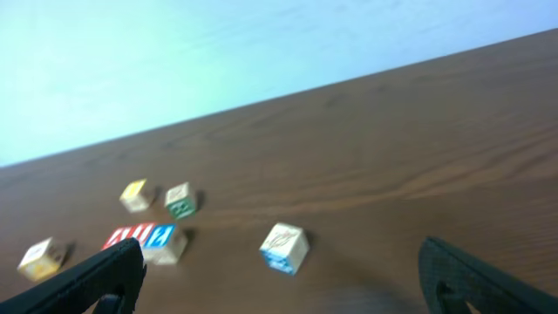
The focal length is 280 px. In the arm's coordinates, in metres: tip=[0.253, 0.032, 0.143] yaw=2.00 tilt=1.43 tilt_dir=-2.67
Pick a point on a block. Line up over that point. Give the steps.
Block: pixel (283, 249)
Spot straight below the gripper: below the image
Error right in the image ~ -0.033 m
Error up in the image ~ 0.102 m
Image right, in the arm's axes = (cos(yaw), sin(yaw)) = (cos(2.00), sin(2.00)) = (-0.416, 0.909)
Image up, in the arm's axes = (-sin(yaw), cos(yaw)) = (-0.909, -0.416)
Move = error right * image right + error up * image up = -0.033 * (-0.416, 0.909) + 0.102 * (-0.909, -0.416) = (-0.079, -0.072) m
Target = tip + move = (0.253, 0.032) + (-0.079, -0.072) = (0.174, -0.040) m
Length of the move = sqrt((-0.079)**2 + (-0.072)**2) = 0.107 m
Already lined up (within 0.02 m)? 0.107 >= 0.02, so no
